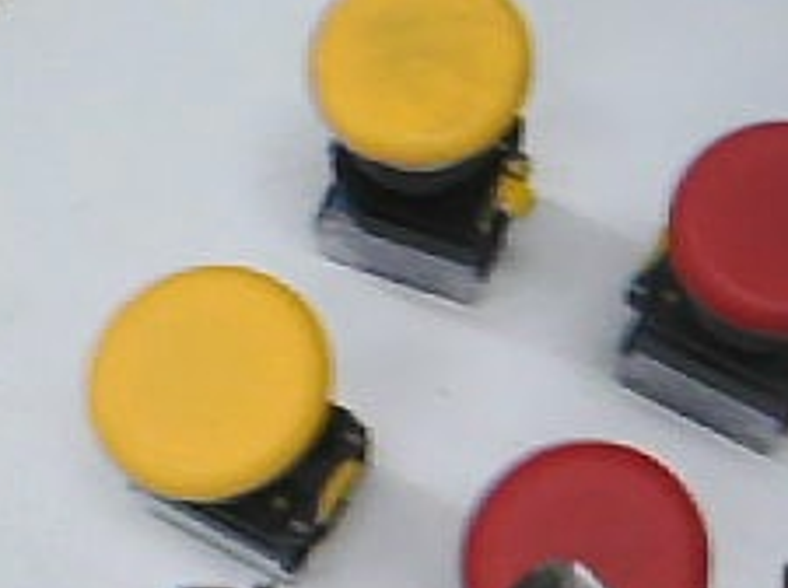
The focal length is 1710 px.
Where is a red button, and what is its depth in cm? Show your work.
Pixel: (786, 211)
Edge pixels: (784, 124), (784, 337)
Size in pixels = 337 - 124 = 213 px
Physical size ~ 3.6 cm
Distance = focal length * physical size / size in pixels = 1710 * 3.6 / 213 = 28.9 cm
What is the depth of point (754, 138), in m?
0.283
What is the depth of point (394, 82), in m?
0.285
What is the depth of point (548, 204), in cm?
35.9
